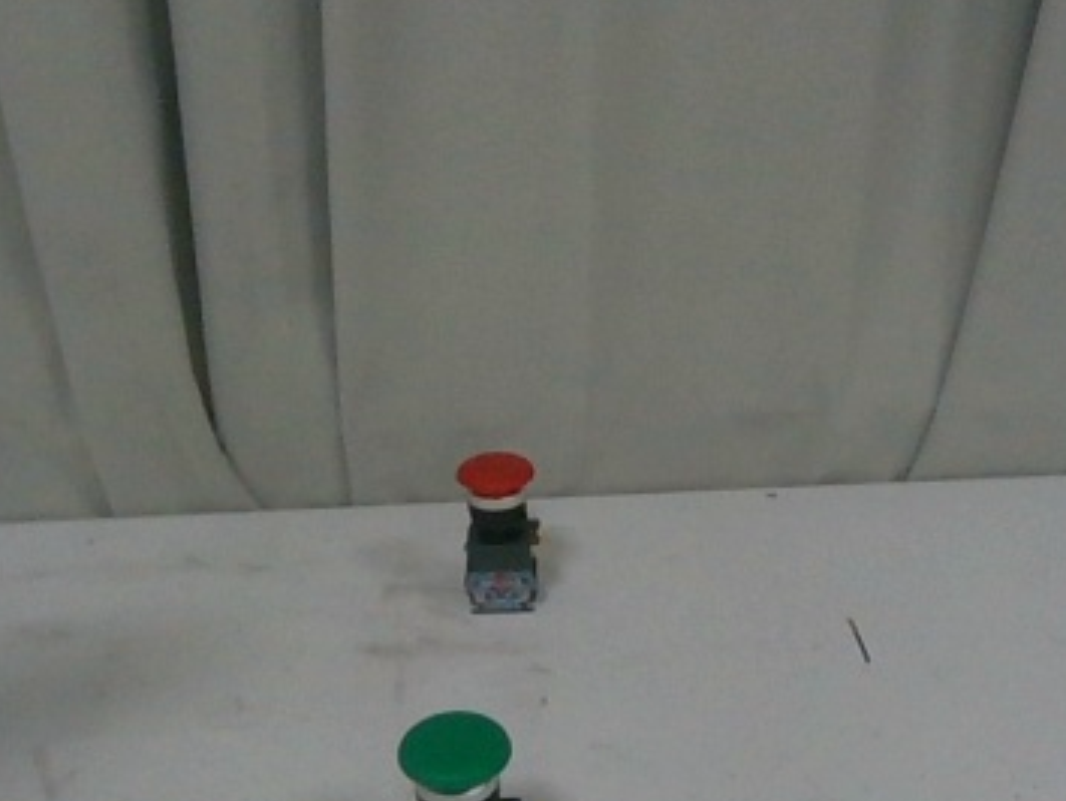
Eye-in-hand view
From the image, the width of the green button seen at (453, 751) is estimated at four centimetres.
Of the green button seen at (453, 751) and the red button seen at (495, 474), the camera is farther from the red button.
